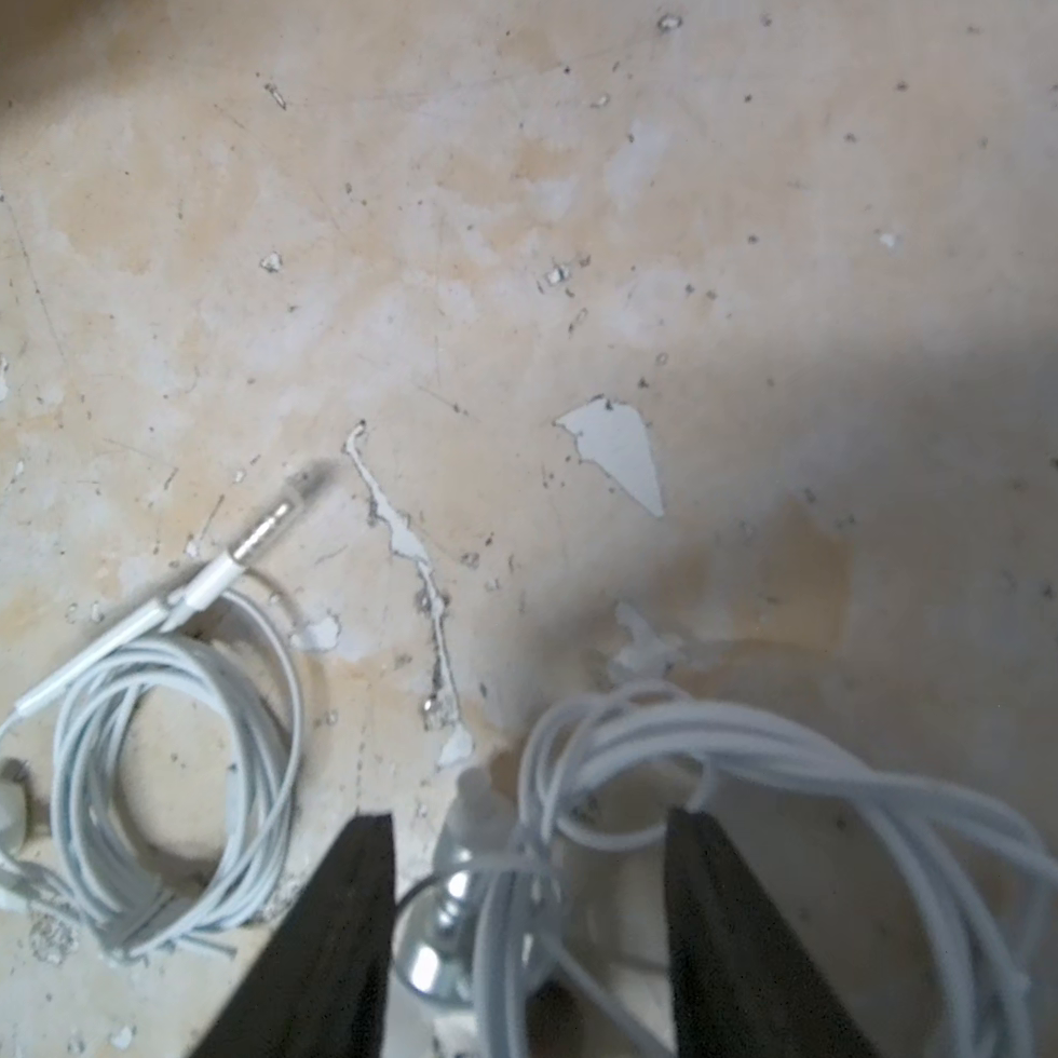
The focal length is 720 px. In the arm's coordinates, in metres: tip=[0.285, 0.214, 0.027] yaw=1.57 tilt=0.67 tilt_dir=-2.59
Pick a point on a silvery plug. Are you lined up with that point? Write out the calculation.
Silvery plug: at (441, 954)
Spot straight below the gripper: (541, 822)
Gap right in the picture ≈ -0.017 m
Gap up in the picture ≈ -0.020 m
Picture right, in the arm's axes = (cos(yaw), sin(yaw)) = (cos(1.57), sin(1.57)) = (0.001, 1.000)
Picture up, in the arm's axes = (-sin(yaw), cos(yaw)) = (-1.000, 0.001)
Move = gap right · picture right + gap up · picture up = -0.017 · (0.001, 1.000) + (-0.020) · (-1.000, 0.001) = (0.020, -0.017) m
Target = tip + move = (0.285, 0.214) + (0.020, -0.017) = (0.305, 0.197) m
Length of the move = √(0.020² + (-0.017)²) = 0.026 m
Lined up (within 0.02 m)? 0.026 ≥ 0.02, so no
